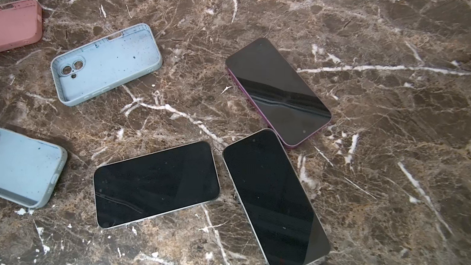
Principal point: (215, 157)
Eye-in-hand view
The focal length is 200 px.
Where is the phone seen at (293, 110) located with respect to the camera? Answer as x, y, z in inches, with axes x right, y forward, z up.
[3.7, 9.9, 2.3]

